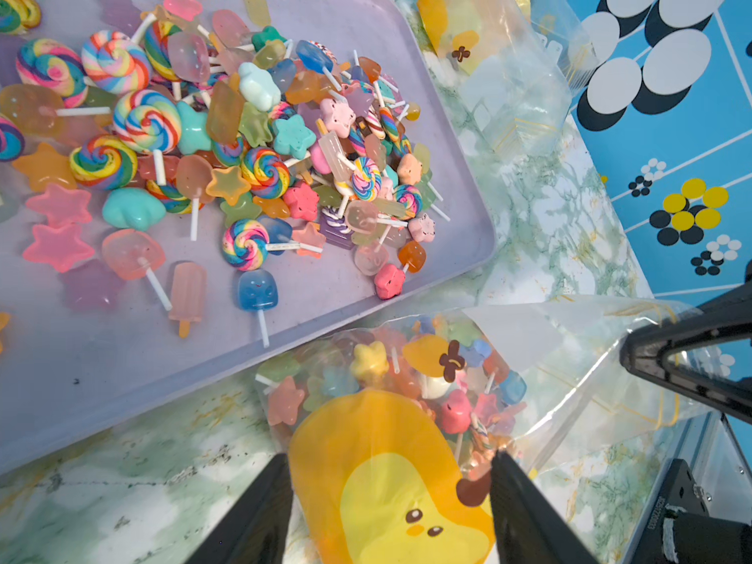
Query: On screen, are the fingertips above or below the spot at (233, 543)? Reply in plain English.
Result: In the image, the fingertips are above the spot at (233, 543).
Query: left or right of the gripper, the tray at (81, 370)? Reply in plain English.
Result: Left.
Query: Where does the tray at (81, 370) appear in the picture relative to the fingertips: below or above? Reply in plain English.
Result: In the picture, the tray at (81, 370) is above the fingertips.
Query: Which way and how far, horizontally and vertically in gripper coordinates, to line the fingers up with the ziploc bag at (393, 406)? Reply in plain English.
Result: It's 0.4 centimeters right and 2.7 centimeters down in the gripper's frame.
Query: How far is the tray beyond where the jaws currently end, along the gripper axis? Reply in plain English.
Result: That'd be 4.9 centimeters.
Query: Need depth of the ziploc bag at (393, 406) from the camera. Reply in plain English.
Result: I'd estimate 15.1 centimeters.
